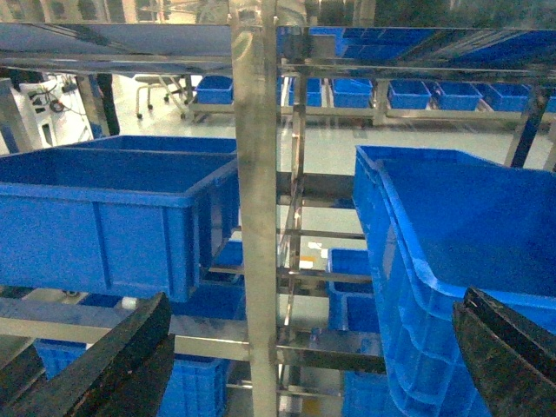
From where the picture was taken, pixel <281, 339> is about 18.5 inches away.
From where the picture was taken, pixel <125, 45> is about 17.9 inches away.
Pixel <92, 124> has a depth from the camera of 44.1 inches.
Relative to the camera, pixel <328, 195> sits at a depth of 44.6 inches.
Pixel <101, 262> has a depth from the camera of 19.9 inches.
